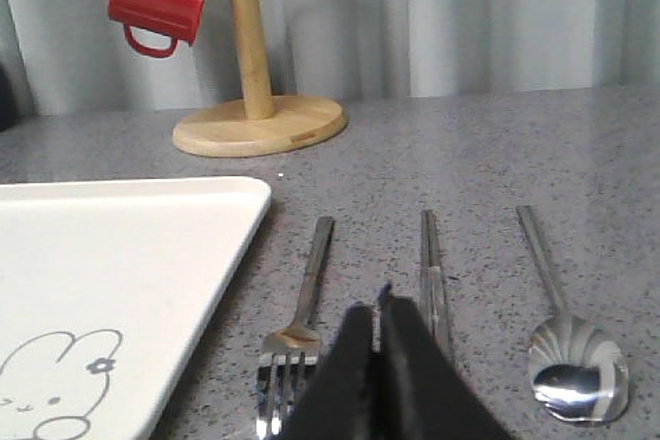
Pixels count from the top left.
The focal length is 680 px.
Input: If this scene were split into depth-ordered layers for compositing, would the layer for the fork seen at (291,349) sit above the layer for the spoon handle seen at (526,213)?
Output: yes
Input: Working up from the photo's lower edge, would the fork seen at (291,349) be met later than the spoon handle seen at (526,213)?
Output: no
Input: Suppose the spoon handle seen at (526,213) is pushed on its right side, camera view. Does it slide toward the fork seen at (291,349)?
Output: yes
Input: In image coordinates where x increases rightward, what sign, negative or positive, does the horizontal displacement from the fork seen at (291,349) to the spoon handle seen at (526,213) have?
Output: positive
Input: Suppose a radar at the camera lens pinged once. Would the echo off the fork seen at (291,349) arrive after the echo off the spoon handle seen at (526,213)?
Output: no
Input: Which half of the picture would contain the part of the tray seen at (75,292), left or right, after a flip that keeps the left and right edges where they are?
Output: left
